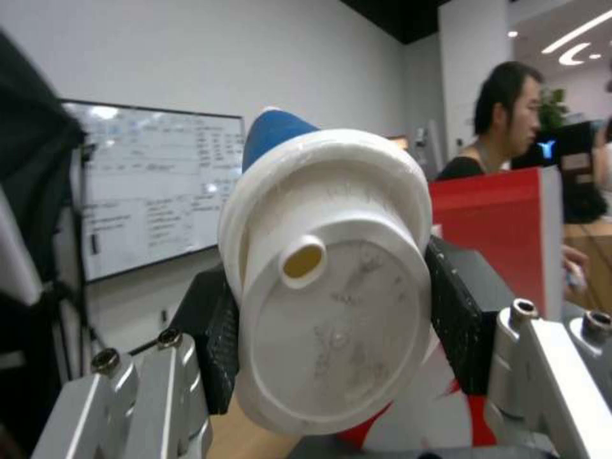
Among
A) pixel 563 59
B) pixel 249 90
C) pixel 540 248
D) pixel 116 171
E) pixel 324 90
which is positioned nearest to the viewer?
pixel 540 248

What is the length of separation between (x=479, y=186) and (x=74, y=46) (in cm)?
258.5

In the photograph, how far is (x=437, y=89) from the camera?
5576mm

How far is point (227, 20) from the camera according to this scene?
117.95 inches

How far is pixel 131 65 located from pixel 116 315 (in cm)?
139.0

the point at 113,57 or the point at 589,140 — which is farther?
the point at 113,57

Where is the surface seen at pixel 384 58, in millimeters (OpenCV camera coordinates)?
(1409, -2335, 5521)

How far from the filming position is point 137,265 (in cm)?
217.0

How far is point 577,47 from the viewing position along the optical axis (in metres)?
4.76

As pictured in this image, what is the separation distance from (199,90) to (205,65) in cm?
19.7

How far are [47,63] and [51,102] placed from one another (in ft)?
4.43

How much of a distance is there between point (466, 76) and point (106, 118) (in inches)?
210.27

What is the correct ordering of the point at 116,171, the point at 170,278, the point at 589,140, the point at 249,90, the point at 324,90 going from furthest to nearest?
the point at 324,90
the point at 249,90
the point at 170,278
the point at 116,171
the point at 589,140

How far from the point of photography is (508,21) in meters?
5.10

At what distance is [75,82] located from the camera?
2026mm

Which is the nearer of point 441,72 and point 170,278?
point 170,278

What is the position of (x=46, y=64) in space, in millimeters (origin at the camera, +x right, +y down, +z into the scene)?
(-1614, -790, 1909)

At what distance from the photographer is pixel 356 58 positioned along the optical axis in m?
4.82

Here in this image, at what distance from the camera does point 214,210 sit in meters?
2.66

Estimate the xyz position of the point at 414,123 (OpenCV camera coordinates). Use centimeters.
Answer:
(205.7, -154.6, 584.8)

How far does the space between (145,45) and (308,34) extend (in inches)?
85.25

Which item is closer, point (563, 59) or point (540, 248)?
point (540, 248)

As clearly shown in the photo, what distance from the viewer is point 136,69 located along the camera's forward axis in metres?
2.33
